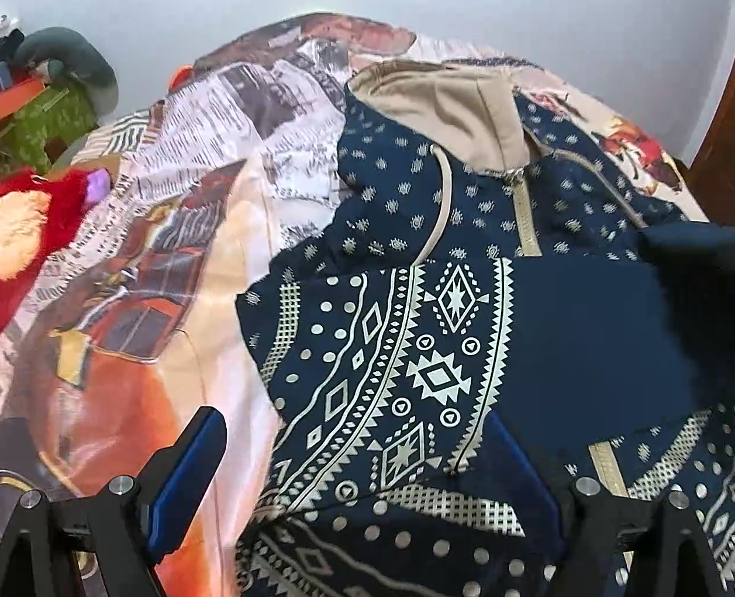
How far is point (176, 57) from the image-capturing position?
41.11 inches

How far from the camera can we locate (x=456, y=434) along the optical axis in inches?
7.45

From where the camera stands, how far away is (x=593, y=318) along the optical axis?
216 millimetres

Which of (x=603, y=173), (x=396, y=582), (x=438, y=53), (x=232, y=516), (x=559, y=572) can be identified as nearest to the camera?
(x=559, y=572)

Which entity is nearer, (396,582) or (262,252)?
(396,582)

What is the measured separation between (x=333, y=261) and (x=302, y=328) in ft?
0.190

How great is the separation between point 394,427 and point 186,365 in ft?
0.501

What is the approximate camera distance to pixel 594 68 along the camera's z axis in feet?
3.775

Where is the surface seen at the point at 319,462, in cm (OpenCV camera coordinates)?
(-2.7, 9.4, 19.0)

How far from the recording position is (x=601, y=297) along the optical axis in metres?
0.224

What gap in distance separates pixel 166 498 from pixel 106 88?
5.729 feet

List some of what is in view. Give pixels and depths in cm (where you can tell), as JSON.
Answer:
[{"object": "red plush toy", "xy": [8, 242]}, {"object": "bed", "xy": [131, 266], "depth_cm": 26.0}, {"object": "hooded zip jacket", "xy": [411, 318], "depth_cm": 24.1}]

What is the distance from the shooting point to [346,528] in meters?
0.164

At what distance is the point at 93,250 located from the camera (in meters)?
0.281

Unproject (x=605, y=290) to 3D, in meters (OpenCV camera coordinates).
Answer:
(0.178, -0.008, 0.226)

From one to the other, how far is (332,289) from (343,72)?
375mm

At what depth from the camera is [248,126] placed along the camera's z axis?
40.6 centimetres

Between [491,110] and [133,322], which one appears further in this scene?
[491,110]
